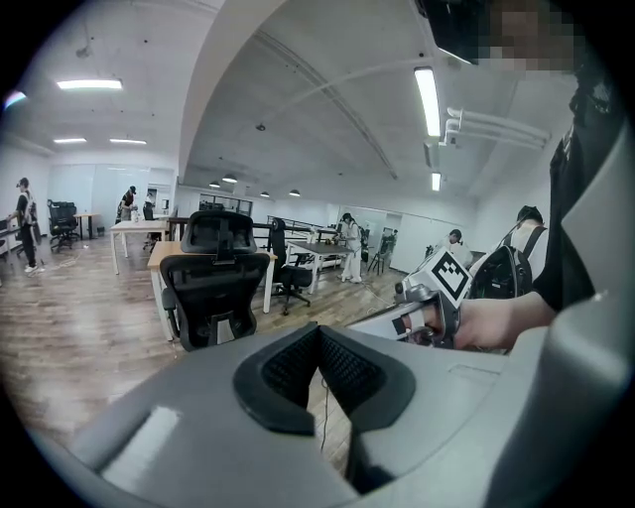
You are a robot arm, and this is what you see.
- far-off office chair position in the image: 213,289
